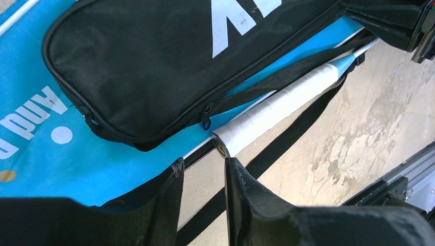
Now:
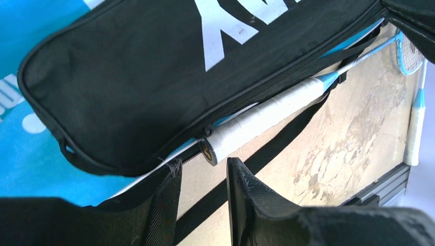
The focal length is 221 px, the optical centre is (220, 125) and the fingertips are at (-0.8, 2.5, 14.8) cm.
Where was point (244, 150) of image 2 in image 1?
[259, 142]
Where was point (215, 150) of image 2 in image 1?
[228, 147]
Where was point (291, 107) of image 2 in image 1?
[304, 98]
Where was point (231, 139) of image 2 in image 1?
[243, 135]
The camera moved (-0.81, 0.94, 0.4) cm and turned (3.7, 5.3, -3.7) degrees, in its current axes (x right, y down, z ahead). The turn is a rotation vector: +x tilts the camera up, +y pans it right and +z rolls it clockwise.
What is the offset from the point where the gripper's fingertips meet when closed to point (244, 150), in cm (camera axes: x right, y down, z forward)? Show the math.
Match in image 1: (259, 142)
Lens distortion: small
Corrected for the turn = (259, 142) rotated by (-3.7, -5.3, 3.7) degrees = (237, 158)
Disparity in y = 158 - 150 = 8 px, too small to triangulate
Depth by eye: about 24.9 cm
Right of the camera = (x - centre x) * depth / focal length = (244 - 220) * 24.9 / 221 = 2.7 cm
Down from the camera = (y - centre y) * depth / focal length = (150 - 125) * 24.9 / 221 = 2.8 cm
Offset = (right, down, depth) - fingertips = (2.7, 2.8, 24.9) - (-0.8, 2.5, 14.8) = (3.5, 0.3, 10.1) cm
Between the fingers? no
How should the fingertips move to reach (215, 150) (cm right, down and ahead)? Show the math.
Match in image 1: (228, 147)
Lens distortion: small
Corrected for the turn = (228, 147) rotated by (-3.7, -5.3, 3.7) degrees = (206, 161)
Disparity in y = 161 - 150 = 11 px
Pixels from centre = 161 - 125 = 36 px
Depth = (focal length * move down - pixels from centre * move ahead) / disparity = (221 * 0.94 - 36 * 0.4) / 11 = (207.74 - 14.4) / 11 = 193.34 / 11 = 17.6 cm
Right of the camera = (x - centre x) * depth / focal length = (215 - 220) * 17.6 / 221 = -0.4 cm
Down from the camera = (y - centre y) * depth / focal length = (150 - 125) * 17.6 / 221 = 2.0 cm
Offset = (right, down, depth) - fingertips = (-0.4, 2.0, 17.6) - (-0.8, 2.5, 14.8) = (0.4, -0.5, 2.8) cm
Between the fingers? no
